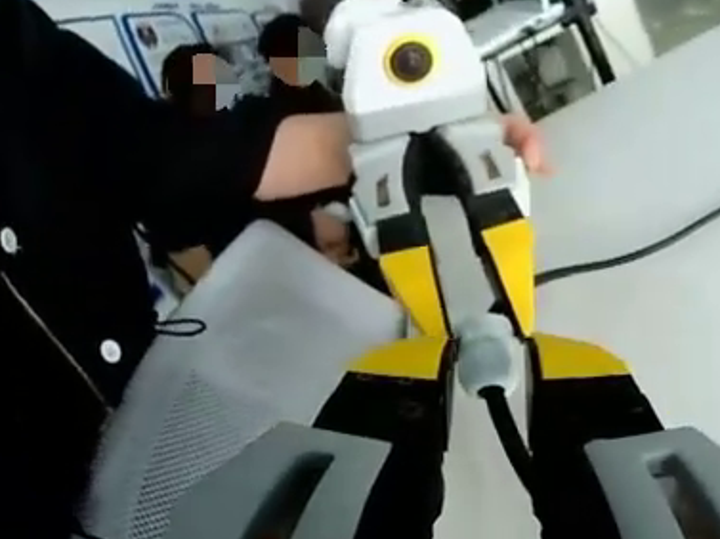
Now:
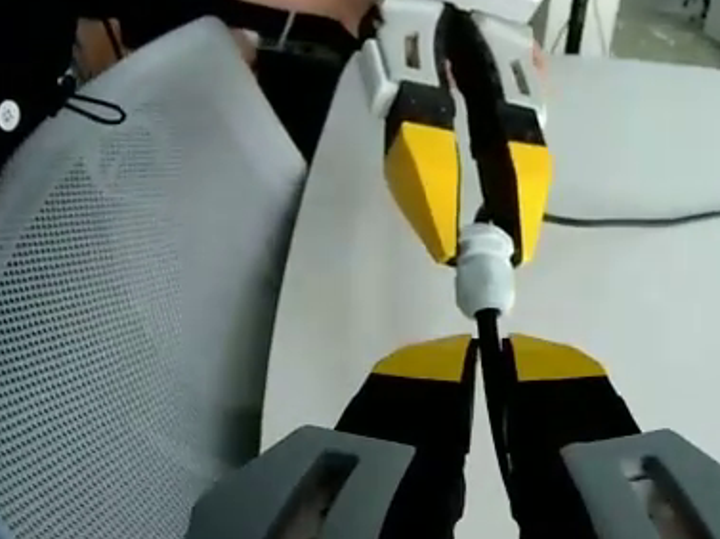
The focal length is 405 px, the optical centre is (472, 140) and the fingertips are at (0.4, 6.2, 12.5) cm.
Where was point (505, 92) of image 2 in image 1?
[475, 187]
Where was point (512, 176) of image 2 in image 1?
[493, 261]
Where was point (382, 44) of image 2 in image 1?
[358, 198]
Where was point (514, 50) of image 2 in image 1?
[480, 142]
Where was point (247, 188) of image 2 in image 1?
[347, 343]
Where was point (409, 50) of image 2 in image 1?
[381, 192]
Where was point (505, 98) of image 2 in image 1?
[475, 192]
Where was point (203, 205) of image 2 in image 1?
[310, 370]
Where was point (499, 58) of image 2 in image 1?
[467, 157]
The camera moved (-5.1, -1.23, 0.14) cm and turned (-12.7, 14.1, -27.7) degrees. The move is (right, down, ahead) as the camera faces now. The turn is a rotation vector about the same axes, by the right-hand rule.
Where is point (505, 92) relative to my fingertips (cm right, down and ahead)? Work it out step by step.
Match in image 1: (475, 187)
Lens distortion: small
Without the rotation = (475, 187) rotated by (12.7, -14.1, 27.7) degrees = (376, 71)
Parallax in x = 376 - 505 = -129 px
Pixels from centre = 376 - 472 = -96 px
Depth = (focal length * move right - pixels from centre * move ahead) / parallax = (405 * (-5.1) - (-96) * 0.14) / (-129) = (-2065.5 - (-13.44)) / (-129) = -2052.06 / (-129) = 15.9 cm
Right of the camera = (x - centre x) * depth / focal length = (505 - 472) * 15.9 / 405 = 1.3 cm
Down from the camera = (y - centre y) * depth / focal length = (92 - 140) * 15.9 / 405 = -1.9 cm
Offset = (right, down, depth) - fingertips = (1.3, -1.9, 15.9) - (0.4, 6.2, 12.5) = (0.9, -8.1, 3.4) cm
Is that point where the fingertips would close? no
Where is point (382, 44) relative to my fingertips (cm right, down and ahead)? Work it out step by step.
Match in image 1: (358, 198)
Lens distortion: small
Without the rotation = (358, 198) rotated by (12.7, -14.1, 27.7) degrees = (248, 19)
Parallax in x = 248 - 382 = -134 px
Pixels from centre = 248 - 472 = -224 px
Depth = (focal length * move right - pixels from centre * move ahead) / parallax = (405 * (-5.1) - (-224) * 0.14) / (-134) = (-2065.5 - (-31.36)) / (-134) = -2034.14 / (-134) = 15.2 cm
Right of the camera: about -3.5 cm
Down from the camera: about -3.7 cm
Offset = (right, down, depth) - fingertips = (-3.5, -3.7, 15.2) - (0.4, 6.2, 12.5) = (-3.9, -9.9, 2.7) cm
Is that point where the fingertips would close? no
